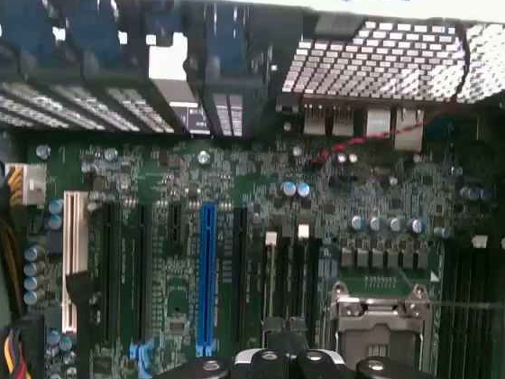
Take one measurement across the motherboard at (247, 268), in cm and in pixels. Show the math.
Real size ≈ 26.8 cm
Edge pixels: (26, 276), (442, 262)
Size in the image = √((442 - 26)² + (276 - 262)²) = 416 px
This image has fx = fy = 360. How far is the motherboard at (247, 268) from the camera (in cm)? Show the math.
Depth = focal length · real size / size in the image = 360 · 26.8 / 416 = 23.2 cm
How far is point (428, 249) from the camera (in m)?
0.239
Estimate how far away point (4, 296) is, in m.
0.213
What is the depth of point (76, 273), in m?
0.204
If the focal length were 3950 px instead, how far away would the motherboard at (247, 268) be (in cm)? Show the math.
Depth = focal length · real size / size in the image = 3950 · 26.8 / 416 = 254.5 cm
